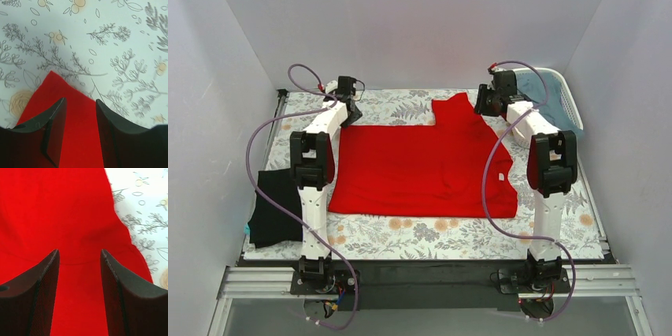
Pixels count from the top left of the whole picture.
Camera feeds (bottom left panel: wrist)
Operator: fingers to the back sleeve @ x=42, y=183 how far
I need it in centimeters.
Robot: Around 12.8 cm.
